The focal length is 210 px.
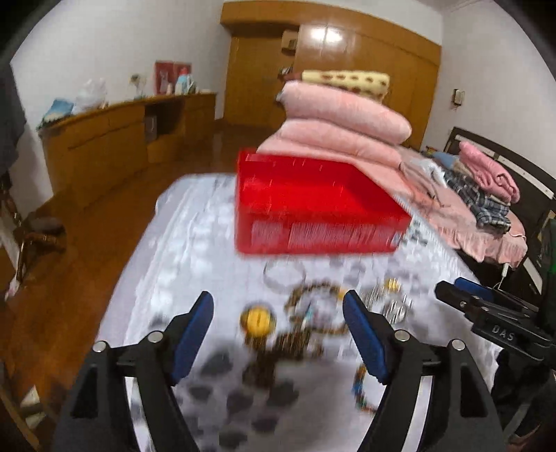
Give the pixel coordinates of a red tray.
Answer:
(312, 209)

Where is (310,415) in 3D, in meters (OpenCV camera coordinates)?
(0.025, 0.138, 0.121)

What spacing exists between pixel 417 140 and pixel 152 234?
3.80m

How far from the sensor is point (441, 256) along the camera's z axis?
0.31 meters

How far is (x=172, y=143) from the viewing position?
168.6 cm

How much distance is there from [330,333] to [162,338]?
0.16 m

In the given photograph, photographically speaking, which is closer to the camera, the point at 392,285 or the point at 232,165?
the point at 392,285

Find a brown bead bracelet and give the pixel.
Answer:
(312, 295)

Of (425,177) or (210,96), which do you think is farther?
(210,96)

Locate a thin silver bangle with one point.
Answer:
[282, 277]

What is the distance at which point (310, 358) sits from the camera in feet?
0.54

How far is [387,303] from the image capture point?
0.729 ft

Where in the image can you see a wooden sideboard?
(104, 145)

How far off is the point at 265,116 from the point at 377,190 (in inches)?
144.76

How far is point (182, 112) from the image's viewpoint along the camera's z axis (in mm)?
1727

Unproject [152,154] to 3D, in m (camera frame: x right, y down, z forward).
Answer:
(-1.073, -0.703, 1.498)

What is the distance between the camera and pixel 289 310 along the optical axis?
0.665 feet

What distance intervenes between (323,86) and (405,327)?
3.279 feet

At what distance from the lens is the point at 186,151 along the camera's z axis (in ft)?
6.49

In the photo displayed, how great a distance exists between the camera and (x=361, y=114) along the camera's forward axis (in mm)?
790

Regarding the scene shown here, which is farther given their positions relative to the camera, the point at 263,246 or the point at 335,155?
the point at 335,155
